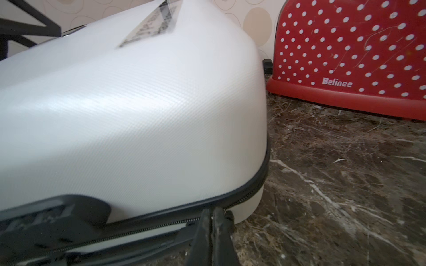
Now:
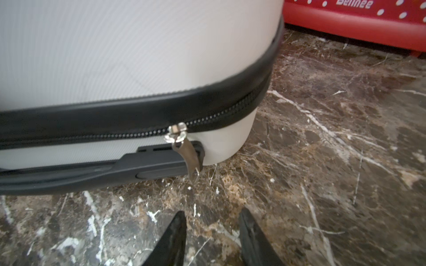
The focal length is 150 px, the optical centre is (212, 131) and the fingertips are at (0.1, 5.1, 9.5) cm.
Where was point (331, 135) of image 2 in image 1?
[335, 207]
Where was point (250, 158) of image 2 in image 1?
[261, 231]
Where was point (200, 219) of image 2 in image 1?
out of view
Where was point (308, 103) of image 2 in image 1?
[311, 173]
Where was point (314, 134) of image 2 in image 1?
[319, 206]
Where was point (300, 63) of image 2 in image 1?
[300, 132]
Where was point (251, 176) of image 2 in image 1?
[264, 251]
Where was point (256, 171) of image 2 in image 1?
[268, 246]
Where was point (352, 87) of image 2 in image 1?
[351, 154]
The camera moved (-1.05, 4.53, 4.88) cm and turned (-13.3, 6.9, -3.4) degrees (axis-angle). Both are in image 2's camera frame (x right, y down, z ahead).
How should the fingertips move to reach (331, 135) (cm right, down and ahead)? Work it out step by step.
Match in image 1: (335, 207)
Lens distortion: small
Corrected for the turn = (335, 207) rotated by (13.3, -6.9, 3.4) degrees = (296, 169)
Shift in x = 296 − 331 = -35 px
Pixels from centre = 296 − 212 = 84 px
Depth = (focal length × move right − pixels from centre × move ahead) / shift = (150 × (-1.05) − 84 × 4.88) / (-35) = (-157.5 − 409.92) / (-35) = -567.42 / (-35) = 16.2 cm
Right of the camera = (x − centre x) × depth / focal length = (331 − 212) × 16.2 / 150 = 12.9 cm
Down from the camera = (y − centre y) × depth / focal length = (135 − 131) × 16.2 / 150 = 0.4 cm
From the fingertips = (right, down, depth) − fingertips = (12.9, 0.4, 16.2) − (0.1, 5.1, 9.5) = (12.8, -4.7, 6.7) cm
Between the fingers? no
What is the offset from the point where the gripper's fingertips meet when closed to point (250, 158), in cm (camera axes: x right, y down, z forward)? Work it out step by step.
Match in image 1: (261, 231)
Lens distortion: small, but non-square pixels can throw off triangulation
Depth ≈ 16.7 cm
Right of the camera ≈ 4.3 cm
Down from the camera ≈ 2.8 cm
From the fingertips = (right, down, depth) − fingertips = (4.3, 2.8, 16.7) − (0.1, 5.1, 9.5) = (4.2, -2.3, 7.2) cm
Between the fingers? no
